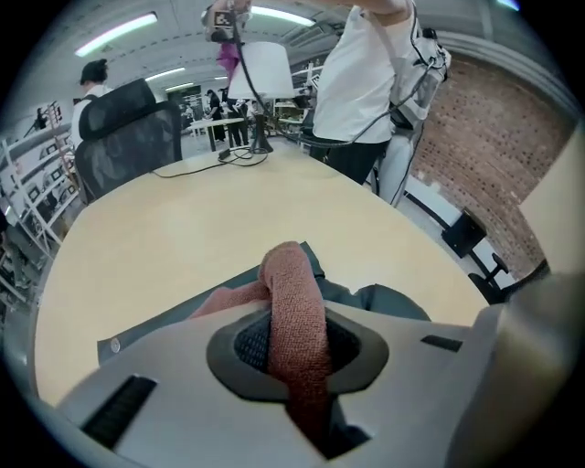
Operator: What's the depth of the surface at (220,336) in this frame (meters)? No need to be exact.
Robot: ~0.05 meters
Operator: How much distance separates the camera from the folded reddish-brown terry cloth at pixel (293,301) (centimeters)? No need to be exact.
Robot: ~8 centimeters
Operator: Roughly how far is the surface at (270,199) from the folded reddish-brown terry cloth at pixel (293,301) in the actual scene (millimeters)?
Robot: ~222 millimeters
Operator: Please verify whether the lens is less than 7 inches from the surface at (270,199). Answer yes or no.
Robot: no
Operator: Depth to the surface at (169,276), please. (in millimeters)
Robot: ~142 millimeters
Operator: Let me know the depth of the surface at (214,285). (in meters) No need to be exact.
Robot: ~0.14 meters
